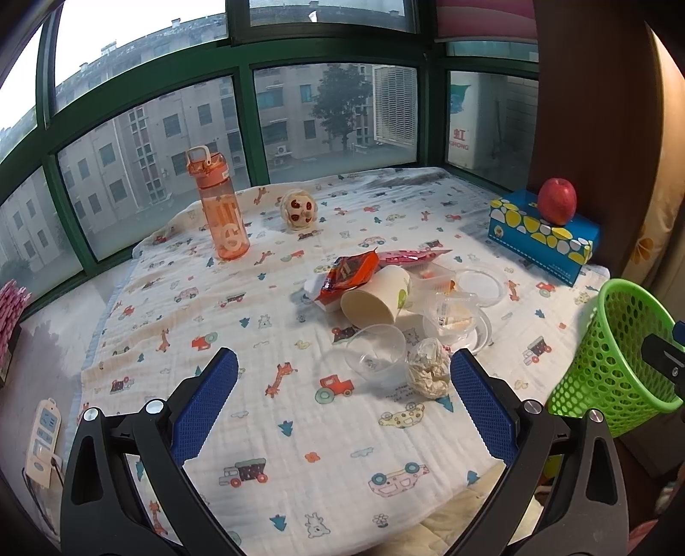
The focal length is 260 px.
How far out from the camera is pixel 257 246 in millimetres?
541

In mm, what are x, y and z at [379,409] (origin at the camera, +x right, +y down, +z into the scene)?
(37, 141, 254)

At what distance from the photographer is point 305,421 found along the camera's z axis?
0.25 meters

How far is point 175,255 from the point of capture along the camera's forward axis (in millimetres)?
543

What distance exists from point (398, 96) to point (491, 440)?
0.95 metres

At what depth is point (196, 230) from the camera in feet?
2.08

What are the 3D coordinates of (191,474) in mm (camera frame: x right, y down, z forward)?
(-166, 214, 188)

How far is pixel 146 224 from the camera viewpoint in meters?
0.60

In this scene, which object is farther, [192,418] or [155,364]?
[155,364]

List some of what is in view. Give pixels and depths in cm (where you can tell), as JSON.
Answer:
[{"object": "pink wrapper", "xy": [410, 256], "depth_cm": 42.5}, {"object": "orange snack wrapper", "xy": [351, 273], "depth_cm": 31.7}, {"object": "printed cloth", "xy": [299, 427], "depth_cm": 24.2}, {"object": "crumpled tissue", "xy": [428, 372], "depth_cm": 24.4}, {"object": "small round toy", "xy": [297, 210], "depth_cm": 53.9}, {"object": "clear plastic cup", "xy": [377, 355]}]

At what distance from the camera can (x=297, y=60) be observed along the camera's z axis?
0.52 metres

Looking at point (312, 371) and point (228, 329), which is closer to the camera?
point (312, 371)

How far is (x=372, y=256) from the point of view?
0.32m

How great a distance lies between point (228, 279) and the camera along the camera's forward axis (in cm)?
45.4

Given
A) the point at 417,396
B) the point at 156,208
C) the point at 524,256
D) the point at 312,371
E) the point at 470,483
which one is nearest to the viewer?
the point at 470,483

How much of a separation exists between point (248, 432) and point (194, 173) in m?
0.41

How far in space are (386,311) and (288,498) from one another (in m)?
0.23

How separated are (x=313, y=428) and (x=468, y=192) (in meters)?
0.74
